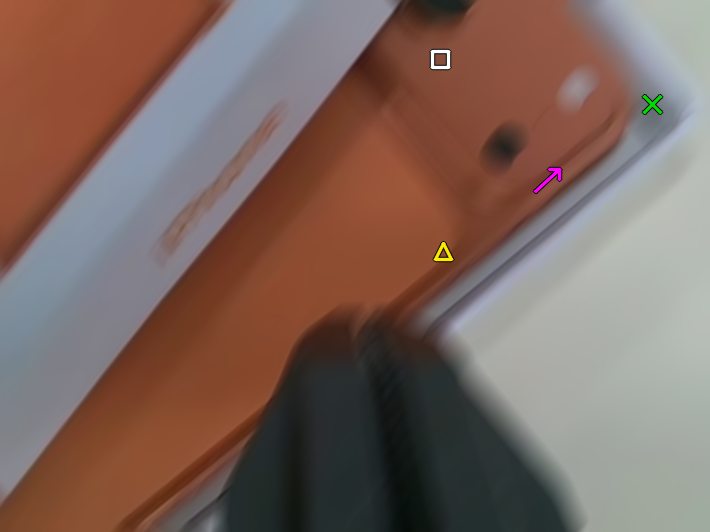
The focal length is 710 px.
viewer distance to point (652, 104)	15.5 cm.
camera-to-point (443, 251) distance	13.7 cm.
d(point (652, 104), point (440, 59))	5.0 cm.
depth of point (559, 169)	14.1 cm.
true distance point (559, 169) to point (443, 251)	2.8 cm.
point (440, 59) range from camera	13.8 cm.
